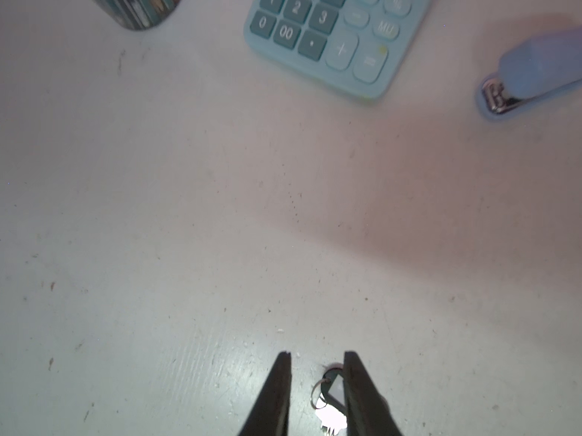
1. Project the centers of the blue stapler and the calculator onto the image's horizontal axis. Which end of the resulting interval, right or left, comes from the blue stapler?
right
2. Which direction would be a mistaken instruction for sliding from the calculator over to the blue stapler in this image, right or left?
left
